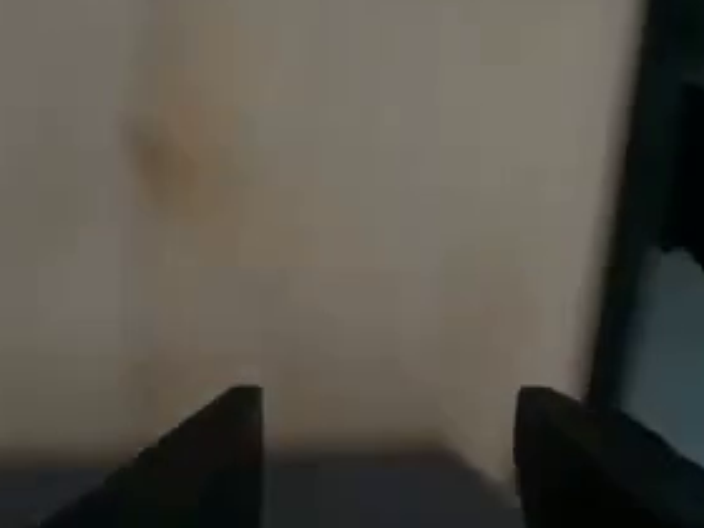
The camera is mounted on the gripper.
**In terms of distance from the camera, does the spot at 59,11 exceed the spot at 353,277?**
no

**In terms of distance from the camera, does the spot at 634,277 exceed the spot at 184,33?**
yes

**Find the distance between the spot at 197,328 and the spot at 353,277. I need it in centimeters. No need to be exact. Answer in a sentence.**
It comes to 5 cm.

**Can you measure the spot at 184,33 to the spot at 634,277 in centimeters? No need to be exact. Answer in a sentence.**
I get 16 cm.

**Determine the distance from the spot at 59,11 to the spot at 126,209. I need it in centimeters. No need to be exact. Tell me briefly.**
Just about 5 cm.

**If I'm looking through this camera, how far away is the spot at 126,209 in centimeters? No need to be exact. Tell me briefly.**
Looks like 22 cm.

